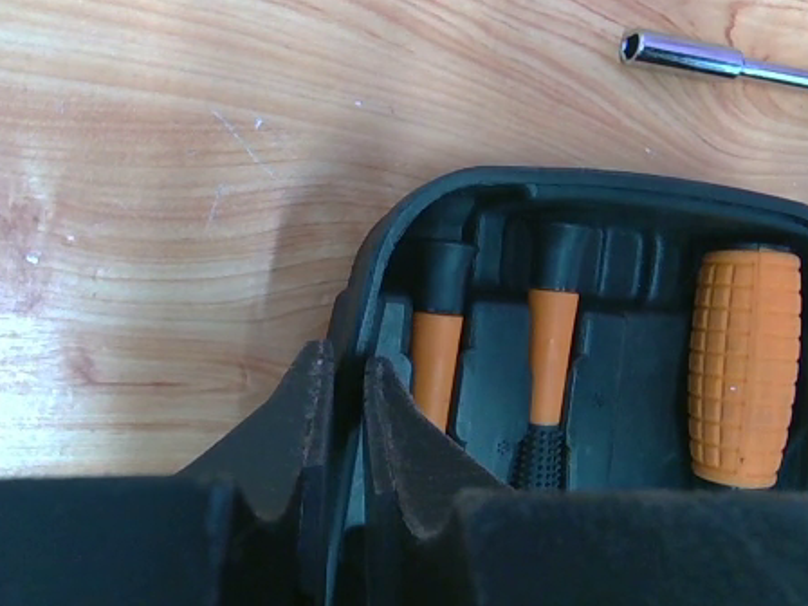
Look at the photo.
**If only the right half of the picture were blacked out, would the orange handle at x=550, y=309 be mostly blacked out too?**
yes

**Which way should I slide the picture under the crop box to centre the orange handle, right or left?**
left

